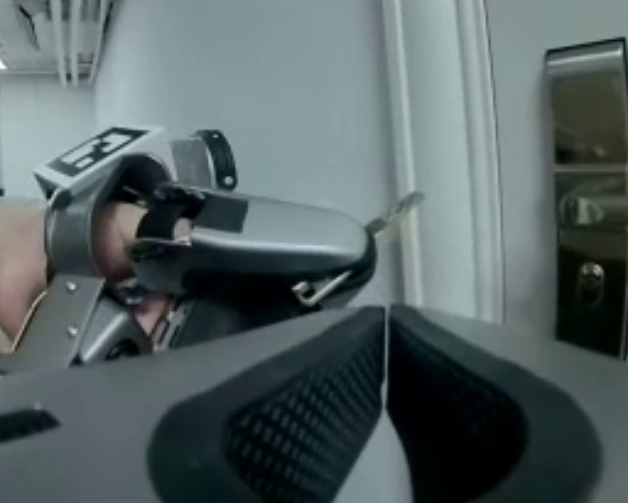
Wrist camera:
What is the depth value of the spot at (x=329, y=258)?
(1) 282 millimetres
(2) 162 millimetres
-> 2
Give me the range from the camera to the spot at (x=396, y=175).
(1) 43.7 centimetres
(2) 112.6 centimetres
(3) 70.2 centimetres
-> 1
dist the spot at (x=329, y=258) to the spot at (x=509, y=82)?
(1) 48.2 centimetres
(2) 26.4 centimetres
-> 2
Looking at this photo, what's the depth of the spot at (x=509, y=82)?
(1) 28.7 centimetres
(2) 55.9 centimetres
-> 1
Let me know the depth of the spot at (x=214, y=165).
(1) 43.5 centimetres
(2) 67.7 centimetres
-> 1
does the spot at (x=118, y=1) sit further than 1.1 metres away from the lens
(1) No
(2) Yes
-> 2
